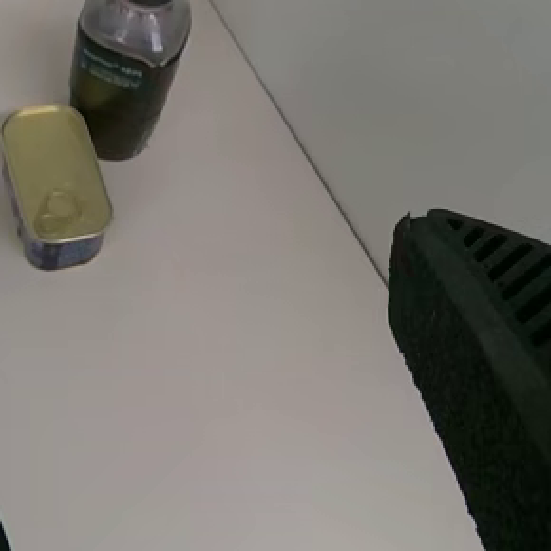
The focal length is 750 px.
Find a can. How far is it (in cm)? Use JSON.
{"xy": [52, 175], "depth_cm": 47.4}
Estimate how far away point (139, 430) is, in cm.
44.7
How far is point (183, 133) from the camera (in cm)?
57.6
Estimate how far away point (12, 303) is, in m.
0.47
